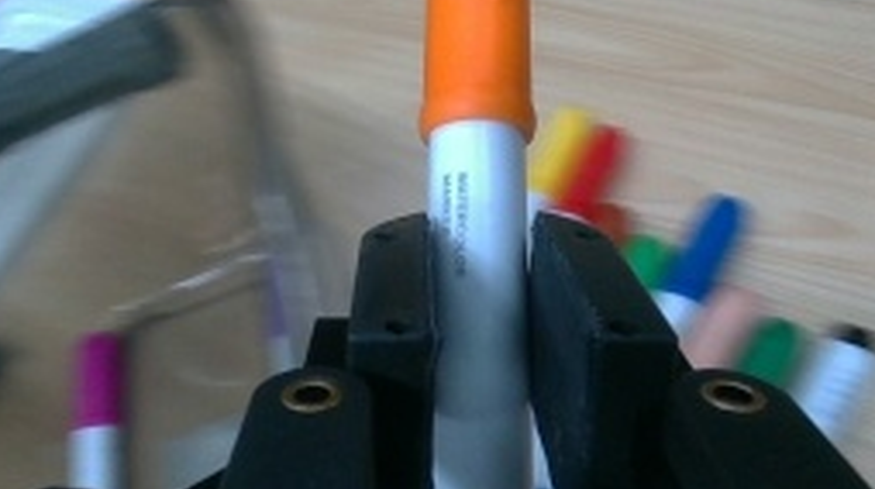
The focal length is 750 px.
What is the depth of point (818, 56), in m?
0.310
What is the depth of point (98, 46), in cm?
25.3
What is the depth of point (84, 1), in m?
0.490
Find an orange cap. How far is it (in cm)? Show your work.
Location: (477, 5)
Opposite edges: (428, 0), (528, 0)
Apparent size = 528 - 428 = 100 px
True size: about 1.6 cm
Depth = focal length * true size / apparent size = 750 * 1.6 / 100 = 12.0 cm
